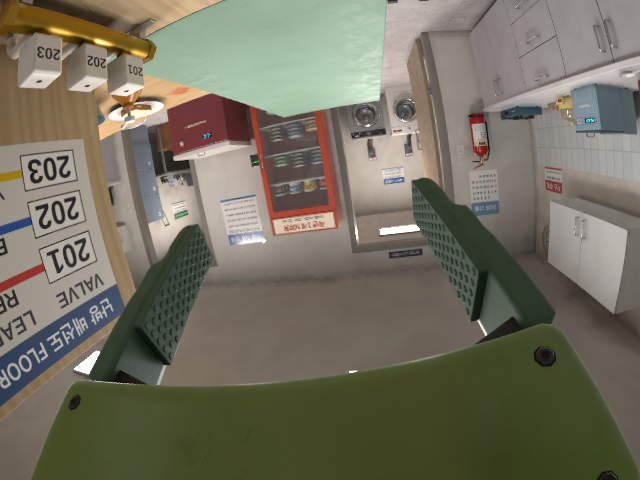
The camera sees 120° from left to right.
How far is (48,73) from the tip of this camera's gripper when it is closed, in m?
0.325

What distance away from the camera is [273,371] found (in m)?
1.753

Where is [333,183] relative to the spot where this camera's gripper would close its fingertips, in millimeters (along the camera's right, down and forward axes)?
(123, -476, 2445)

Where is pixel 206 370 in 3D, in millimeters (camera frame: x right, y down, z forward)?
(-760, 874, 1822)

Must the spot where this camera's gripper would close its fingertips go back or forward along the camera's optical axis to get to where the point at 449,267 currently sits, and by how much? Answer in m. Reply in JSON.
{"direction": "back", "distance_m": 0.045}

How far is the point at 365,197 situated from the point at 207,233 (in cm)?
342.6

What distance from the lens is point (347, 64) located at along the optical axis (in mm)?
793

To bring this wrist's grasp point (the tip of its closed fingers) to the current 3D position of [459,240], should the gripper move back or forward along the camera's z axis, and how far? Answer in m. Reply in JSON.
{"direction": "back", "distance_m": 0.056}

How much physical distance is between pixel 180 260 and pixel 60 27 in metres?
0.353

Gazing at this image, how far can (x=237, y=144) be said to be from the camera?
2518mm

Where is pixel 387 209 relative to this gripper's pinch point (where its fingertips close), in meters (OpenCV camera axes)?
(1.319, -0.584, 5.671)

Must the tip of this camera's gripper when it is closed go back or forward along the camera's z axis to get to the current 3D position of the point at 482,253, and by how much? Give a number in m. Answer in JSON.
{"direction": "back", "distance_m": 0.065}

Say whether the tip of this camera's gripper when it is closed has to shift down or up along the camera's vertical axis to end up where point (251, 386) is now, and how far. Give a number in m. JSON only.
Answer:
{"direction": "down", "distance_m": 0.035}

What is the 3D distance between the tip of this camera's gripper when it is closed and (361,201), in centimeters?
582.3

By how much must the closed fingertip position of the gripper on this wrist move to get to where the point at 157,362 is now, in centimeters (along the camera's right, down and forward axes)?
(-5.2, 5.3, -5.2)

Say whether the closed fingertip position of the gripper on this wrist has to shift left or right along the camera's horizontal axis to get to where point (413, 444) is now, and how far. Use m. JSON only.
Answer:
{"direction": "right", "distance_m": 0.020}

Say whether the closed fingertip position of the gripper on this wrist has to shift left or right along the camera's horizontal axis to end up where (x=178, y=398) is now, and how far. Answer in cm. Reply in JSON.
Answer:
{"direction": "left", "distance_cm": 1.9}

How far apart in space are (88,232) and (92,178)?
0.090 metres

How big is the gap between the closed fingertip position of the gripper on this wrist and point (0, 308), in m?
0.400

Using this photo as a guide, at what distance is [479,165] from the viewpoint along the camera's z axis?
97.54 inches
